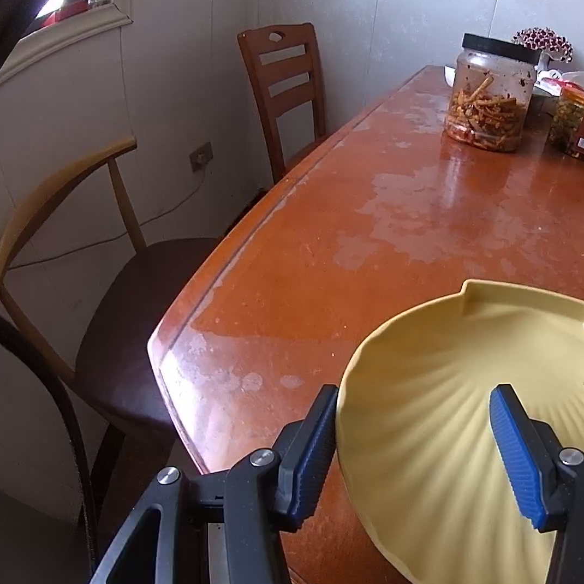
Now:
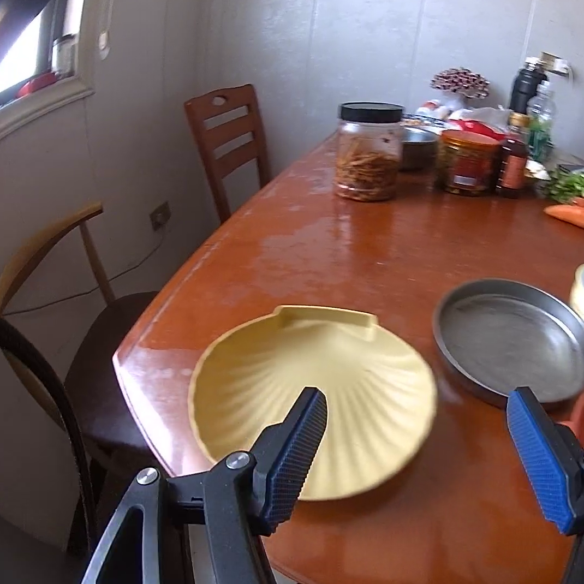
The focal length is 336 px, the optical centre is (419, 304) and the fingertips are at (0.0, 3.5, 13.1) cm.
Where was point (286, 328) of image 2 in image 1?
[472, 315]
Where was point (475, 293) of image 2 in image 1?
out of view
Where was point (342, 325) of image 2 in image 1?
[550, 315]
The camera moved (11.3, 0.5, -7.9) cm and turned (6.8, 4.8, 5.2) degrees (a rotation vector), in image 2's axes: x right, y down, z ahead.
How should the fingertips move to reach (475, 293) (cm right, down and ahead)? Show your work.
Match in image 1: out of view, so can't triangulate
Depth ≈ 31.0 cm
Right of the camera = (x - centre x) * depth / focal length = (475 - 419) * 31.0 / 336 = 5.2 cm
Down from the camera = (y - centre y) * depth / focal length = (293 - 304) * 31.0 / 336 = -1.0 cm
Offset = (right, down, depth) - fingertips = (5.2, -1.0, 31.0) - (0.0, 3.5, 13.1) = (5.2, -4.5, 17.9) cm
Would closing now pinch that exact spot? no
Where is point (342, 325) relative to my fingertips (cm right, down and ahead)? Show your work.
Match in image 1: (550, 315)
Lens distortion: small
Corrected for the turn = (550, 315) rotated by (-6.8, -4.8, -5.2) degrees = (522, 344)
Shift in x = 522 - 342 = 180 px
Pixels from centre = 522 - 419 = 103 px
Depth = (focal length * move right - pixels from centre * move ahead) / shift = (336 * 11.3 - 103 * (-7.9)) / 180 = (3796.8 - (-813.7)) / 180 = 4610.5 / 180 = 25.6 cm
Right of the camera = (x - centre x) * depth / focal length = (342 - 419) * 25.6 / 336 = -5.9 cm
Down from the camera = (y - centre y) * depth / focal length = (325 - 304) * 25.6 / 336 = 1.6 cm
Offset = (right, down, depth) - fingertips = (-5.9, 1.6, 25.6) - (0.0, 3.5, 13.1) = (-5.9, -1.9, 12.5) cm
Would closing now pinch that exact spot? no
